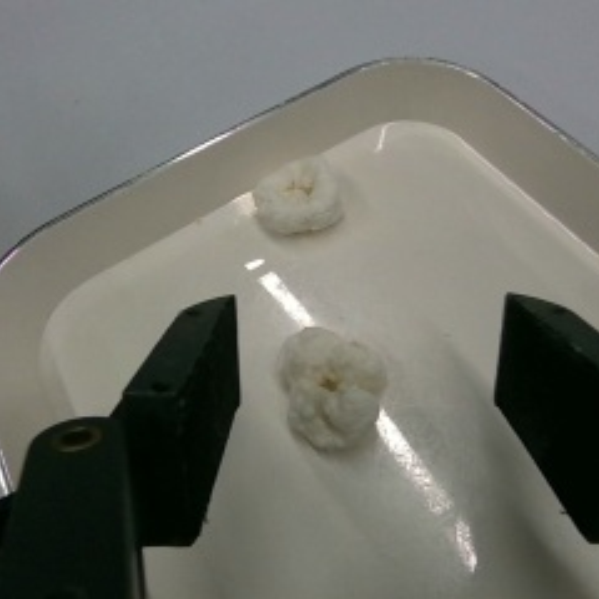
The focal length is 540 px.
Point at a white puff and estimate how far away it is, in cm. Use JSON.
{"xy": [295, 193], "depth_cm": 14.7}
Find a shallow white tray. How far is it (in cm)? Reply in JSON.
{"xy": [490, 213], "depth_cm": 14.8}
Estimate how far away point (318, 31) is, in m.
0.202
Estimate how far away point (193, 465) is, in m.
0.071
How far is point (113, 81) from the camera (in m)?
0.198
